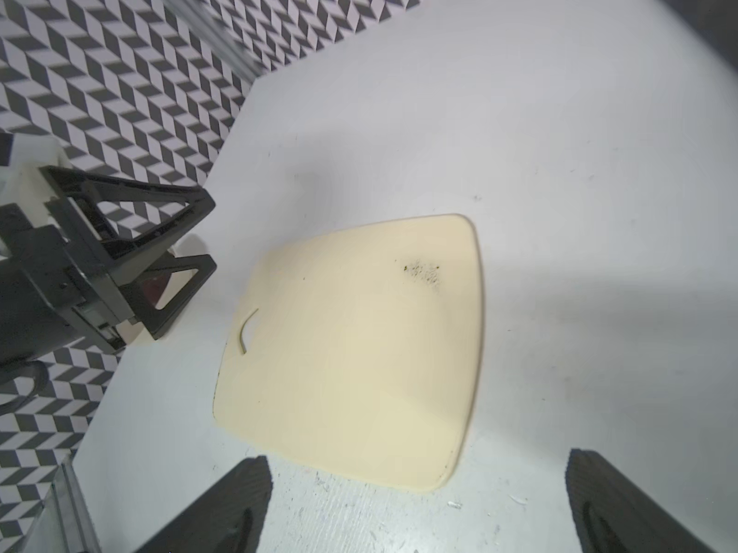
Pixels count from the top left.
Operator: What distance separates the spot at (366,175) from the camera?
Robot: 30.4 centimetres
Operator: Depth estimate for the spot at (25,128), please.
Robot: 47.4 centimetres
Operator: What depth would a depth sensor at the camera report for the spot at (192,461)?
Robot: 30.4 centimetres
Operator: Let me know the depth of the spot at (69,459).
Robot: 51.7 centimetres
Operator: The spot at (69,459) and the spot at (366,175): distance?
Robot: 65.2 centimetres
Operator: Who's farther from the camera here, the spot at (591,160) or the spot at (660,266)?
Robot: the spot at (591,160)
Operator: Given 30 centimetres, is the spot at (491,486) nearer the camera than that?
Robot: yes
